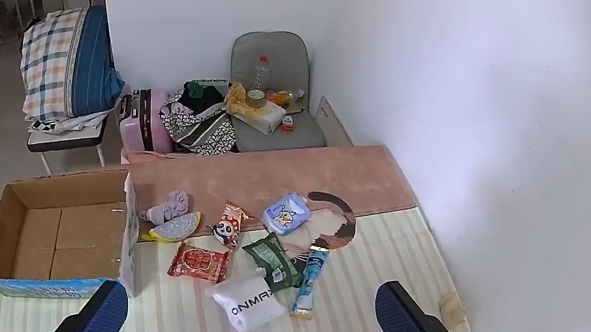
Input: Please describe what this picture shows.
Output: The picture shows a striped surface holding several small packets and an open cardboard box, with a grey chair, a pink suitcase and other belongings beyond it and dark gripper parts at the lower edge.
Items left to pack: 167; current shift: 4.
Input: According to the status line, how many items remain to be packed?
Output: 167 items
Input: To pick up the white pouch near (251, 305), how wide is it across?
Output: 3.8 in.
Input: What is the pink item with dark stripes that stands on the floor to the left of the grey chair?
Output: It appears to be a suitcase.
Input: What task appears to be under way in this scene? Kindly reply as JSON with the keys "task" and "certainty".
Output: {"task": "sorting or packing small items into the open box", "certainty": "moderate"}
